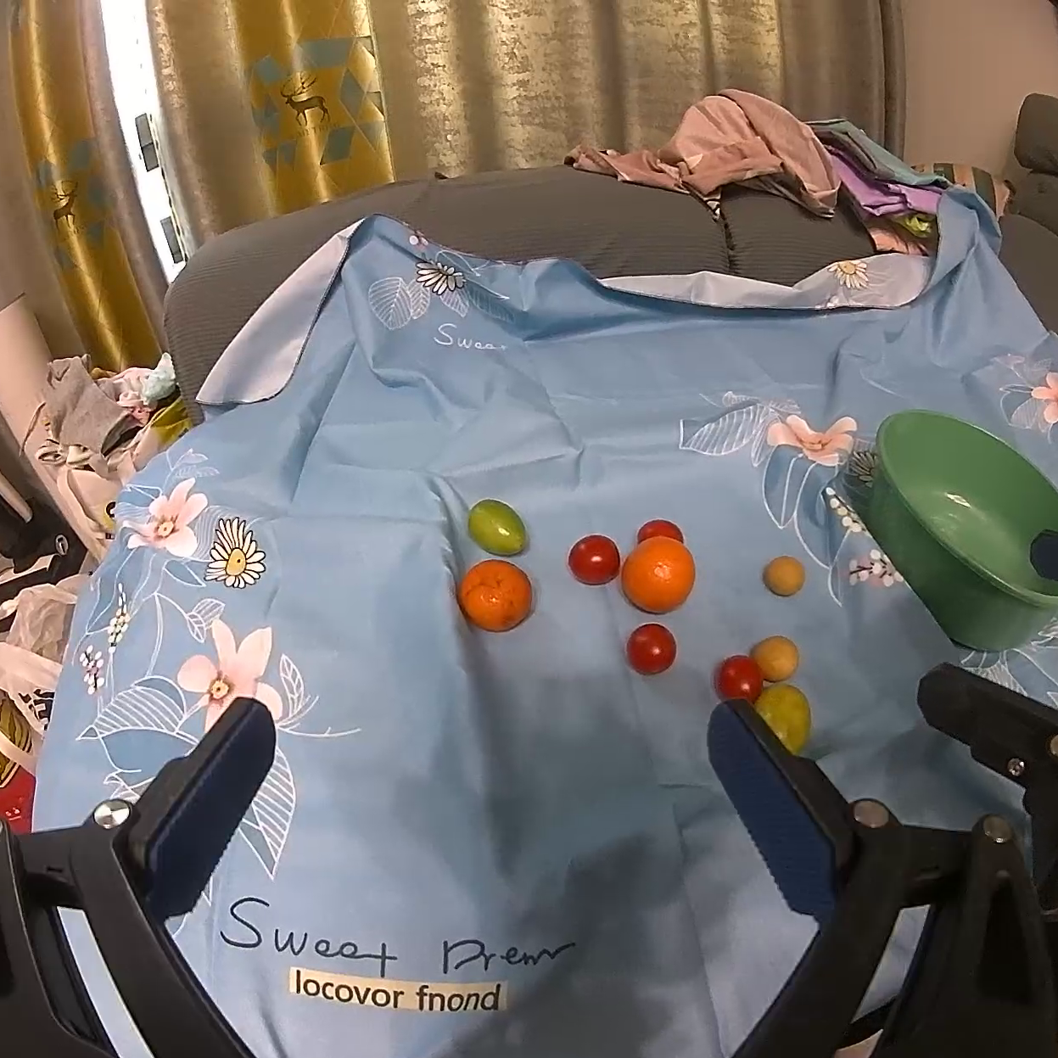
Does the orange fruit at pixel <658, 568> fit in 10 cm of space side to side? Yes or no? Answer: yes
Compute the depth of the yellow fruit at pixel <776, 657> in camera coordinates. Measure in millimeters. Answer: About 255 mm from the camera.
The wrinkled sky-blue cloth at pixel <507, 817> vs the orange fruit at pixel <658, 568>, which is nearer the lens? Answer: The wrinkled sky-blue cloth.
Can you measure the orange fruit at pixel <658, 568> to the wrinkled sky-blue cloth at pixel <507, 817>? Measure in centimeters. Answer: 16.0 cm or so.
